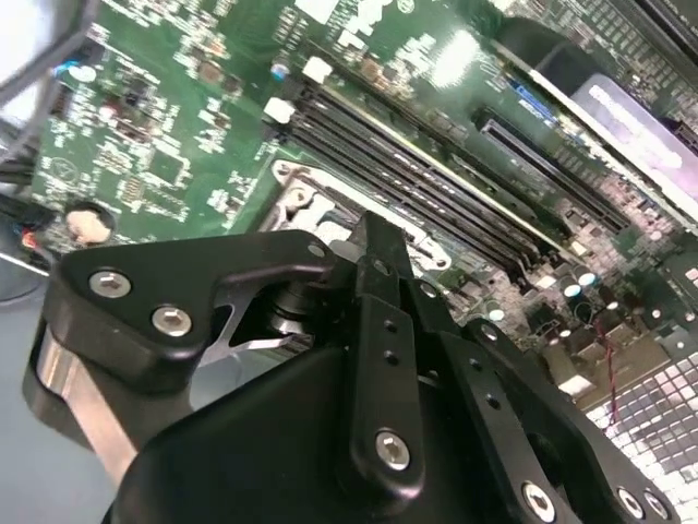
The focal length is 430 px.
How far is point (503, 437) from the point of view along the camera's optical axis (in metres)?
0.08

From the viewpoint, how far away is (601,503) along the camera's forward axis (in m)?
0.08

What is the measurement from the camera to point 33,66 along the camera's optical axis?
0.14 metres

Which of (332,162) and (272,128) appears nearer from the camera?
(272,128)

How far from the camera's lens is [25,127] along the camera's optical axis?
0.673 ft

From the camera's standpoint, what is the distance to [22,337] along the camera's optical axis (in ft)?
0.67

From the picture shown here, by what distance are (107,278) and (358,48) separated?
13.5 centimetres

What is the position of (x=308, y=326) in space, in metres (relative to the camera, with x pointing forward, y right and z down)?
(0.116, -0.010, 0.018)

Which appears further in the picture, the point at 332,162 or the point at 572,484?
the point at 332,162

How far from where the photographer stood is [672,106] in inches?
6.99

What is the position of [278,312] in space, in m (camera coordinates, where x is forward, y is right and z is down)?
(0.112, -0.018, 0.014)

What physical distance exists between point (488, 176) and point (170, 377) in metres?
0.16

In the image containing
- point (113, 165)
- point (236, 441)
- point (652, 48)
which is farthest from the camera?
point (113, 165)

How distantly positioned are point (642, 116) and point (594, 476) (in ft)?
0.29

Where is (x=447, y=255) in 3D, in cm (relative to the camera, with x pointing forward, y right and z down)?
(22.6, 5.2, -0.1)

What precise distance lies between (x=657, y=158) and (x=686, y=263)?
13.3 centimetres

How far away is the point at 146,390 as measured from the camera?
70mm

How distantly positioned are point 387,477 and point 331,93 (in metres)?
0.15

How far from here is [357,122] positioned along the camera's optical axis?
0.592 ft

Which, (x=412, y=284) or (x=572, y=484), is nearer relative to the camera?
(x=572, y=484)

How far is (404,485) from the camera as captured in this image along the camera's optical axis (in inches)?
2.38

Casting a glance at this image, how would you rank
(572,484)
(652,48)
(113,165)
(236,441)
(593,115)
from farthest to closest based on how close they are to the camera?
(113,165) → (652,48) → (593,115) → (572,484) → (236,441)

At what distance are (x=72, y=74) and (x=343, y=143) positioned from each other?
114 millimetres
